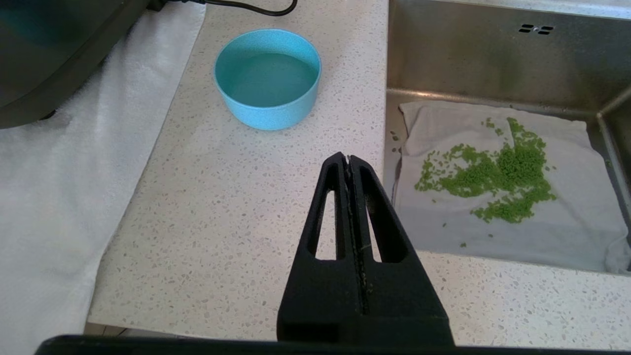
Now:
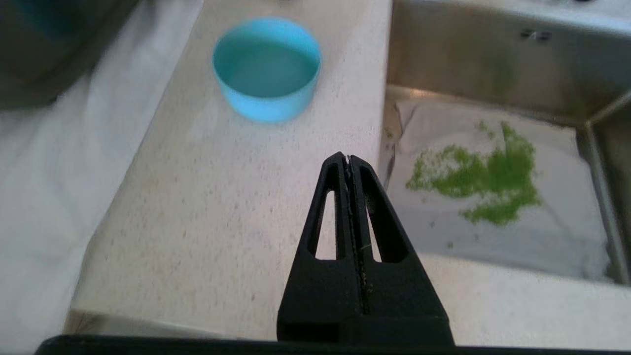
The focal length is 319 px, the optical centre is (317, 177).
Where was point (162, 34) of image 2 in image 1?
[166, 51]
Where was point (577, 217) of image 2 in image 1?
[594, 211]
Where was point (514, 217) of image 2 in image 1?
[529, 213]
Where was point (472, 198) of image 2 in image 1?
[483, 197]
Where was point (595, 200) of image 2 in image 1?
[612, 192]
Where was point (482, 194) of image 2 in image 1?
[493, 192]
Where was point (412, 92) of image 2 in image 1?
[415, 94]
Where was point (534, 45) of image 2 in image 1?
[536, 39]
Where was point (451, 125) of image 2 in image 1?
[457, 125]
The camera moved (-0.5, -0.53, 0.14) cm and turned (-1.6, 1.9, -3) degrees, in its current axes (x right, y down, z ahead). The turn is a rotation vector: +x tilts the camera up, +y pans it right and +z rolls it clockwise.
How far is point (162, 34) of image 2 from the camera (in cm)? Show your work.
Match in image 1: (166, 51)
Lens distortion: small
With the camera's turn undone = (166, 51) rotated by (1.6, -1.9, 3) degrees = (158, 30)
Shift in x = 158 − 162 = -4 px, too small to triangulate
Depth by eye ≈ 39.1 cm
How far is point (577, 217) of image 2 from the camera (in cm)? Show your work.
Match in image 1: (594, 211)
Lens distortion: small
With the camera's turn undone = (594, 211) rotated by (1.6, -1.9, 3) degrees = (573, 215)
Shift in x = 573 − 577 = -4 px, too small to triangulate
Depth by eye ≈ 63.2 cm
